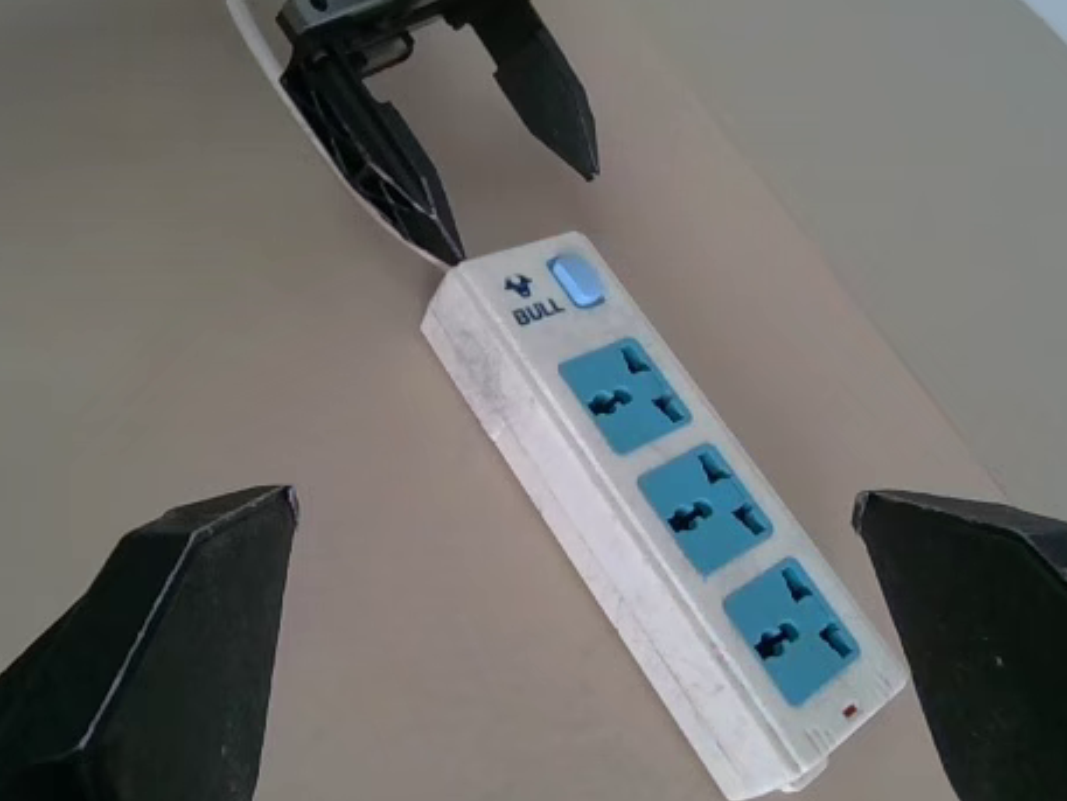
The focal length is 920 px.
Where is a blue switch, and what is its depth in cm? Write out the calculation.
Pixel: (575, 274)
Endpoints: (563, 255), (596, 305)
Span in pixels = sqrt((596 - 563)^2 + (305 - 255)^2) = 60 px
True span ≈ 2.1 cm
Distance from the camera = focal length * true span / span in pixels = 920 * 2.1 / 60 = 32.2 cm
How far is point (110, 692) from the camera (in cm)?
6.3
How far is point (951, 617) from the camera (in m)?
0.085
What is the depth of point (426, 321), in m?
0.310
